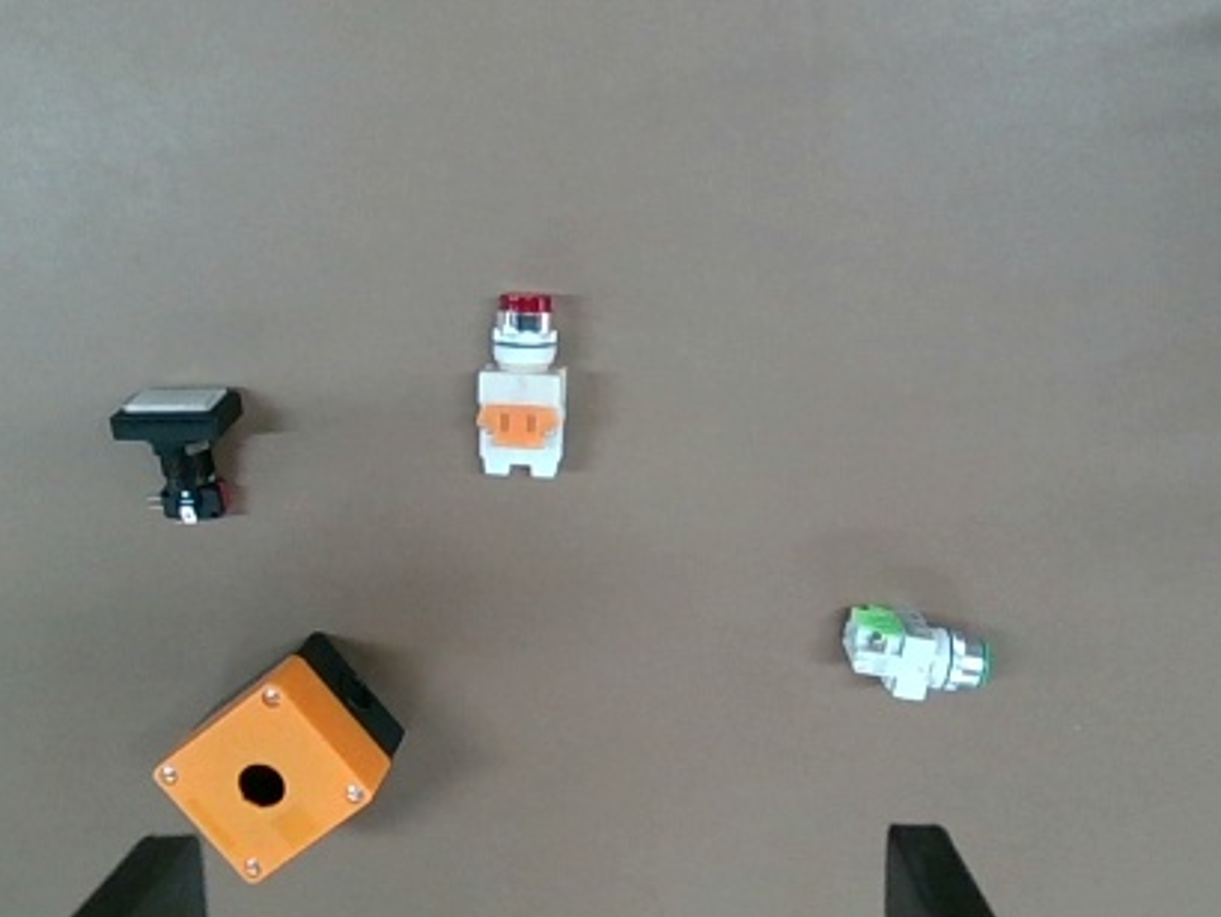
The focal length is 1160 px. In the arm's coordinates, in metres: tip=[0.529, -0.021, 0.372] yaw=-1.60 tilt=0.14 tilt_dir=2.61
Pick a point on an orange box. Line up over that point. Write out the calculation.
Orange box: at (296, 751)
Where the gripper would land: (658, 380)
Gap right in the picture ~ -0.163 m
Gap up in the picture ~ -0.156 m
Picture right, in the arm's axes = (cos(yaw), sin(yaw)) = (cos(-1.60), sin(-1.60)) = (-0.029, -1.000)
Picture up, in the arm's axes = (-sin(yaw), cos(yaw)) = (1.000, -0.029)
Move = gap right * picture right + gap up * picture up = -0.163 * (-0.029, -1.000) + (-0.156) * (1.000, -0.029) = (-0.151, 0.168) m
Target = tip + move = (0.529, -0.021) + (-0.151, 0.168) = (0.378, 0.147) m
Length of the move = sqrt((-0.151)**2 + 0.168**2) = 0.226 m
Already lined up (within 0.02 m)? 0.226 >= 0.02, so no
